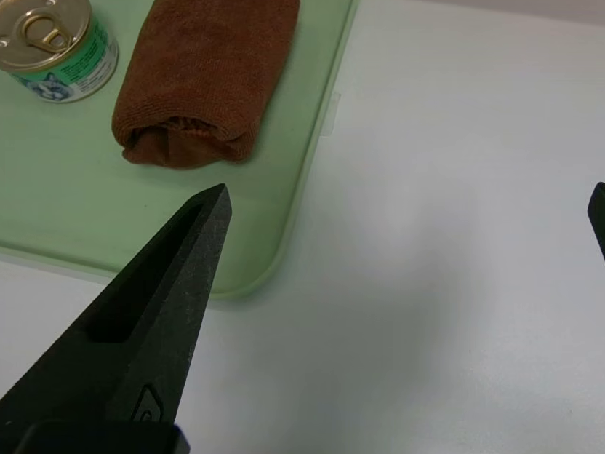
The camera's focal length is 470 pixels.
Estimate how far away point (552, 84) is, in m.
0.288
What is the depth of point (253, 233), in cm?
25.8
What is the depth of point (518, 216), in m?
0.259
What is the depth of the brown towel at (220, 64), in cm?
24.0
